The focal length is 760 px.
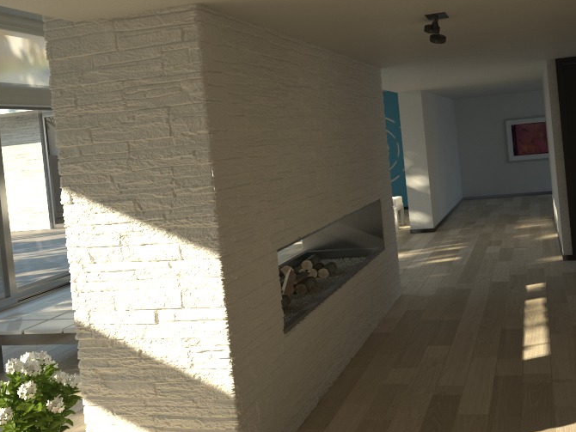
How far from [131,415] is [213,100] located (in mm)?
1334

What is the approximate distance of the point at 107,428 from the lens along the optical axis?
3.26 metres

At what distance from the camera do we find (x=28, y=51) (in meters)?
8.36

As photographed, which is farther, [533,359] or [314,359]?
[533,359]

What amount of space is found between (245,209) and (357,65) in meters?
2.62

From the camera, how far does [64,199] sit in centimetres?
319

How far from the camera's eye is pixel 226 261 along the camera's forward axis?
9.97 ft

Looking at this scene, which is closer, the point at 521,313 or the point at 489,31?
the point at 489,31

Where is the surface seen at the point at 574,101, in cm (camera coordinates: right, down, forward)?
(275, -110, 720)

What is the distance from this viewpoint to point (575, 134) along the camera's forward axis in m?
7.23

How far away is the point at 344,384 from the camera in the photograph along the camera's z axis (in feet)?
14.3

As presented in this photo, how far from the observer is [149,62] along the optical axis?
9.86ft

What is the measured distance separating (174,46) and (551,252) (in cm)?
601

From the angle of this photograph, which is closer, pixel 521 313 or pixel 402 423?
pixel 402 423

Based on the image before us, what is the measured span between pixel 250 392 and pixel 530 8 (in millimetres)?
2360

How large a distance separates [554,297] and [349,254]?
162 cm

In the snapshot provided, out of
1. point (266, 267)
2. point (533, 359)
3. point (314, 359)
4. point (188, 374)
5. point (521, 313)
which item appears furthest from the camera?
point (521, 313)

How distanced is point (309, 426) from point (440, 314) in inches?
88.1

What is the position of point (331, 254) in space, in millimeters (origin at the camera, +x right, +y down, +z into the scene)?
(353, 311, 6209)

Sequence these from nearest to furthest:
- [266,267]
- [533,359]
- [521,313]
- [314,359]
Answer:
[266,267]
[314,359]
[533,359]
[521,313]

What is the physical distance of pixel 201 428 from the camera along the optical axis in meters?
3.11

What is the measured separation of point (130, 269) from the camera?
10.3 ft

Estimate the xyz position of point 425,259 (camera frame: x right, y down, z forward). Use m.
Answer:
(1.48, 0.47, 8.27)
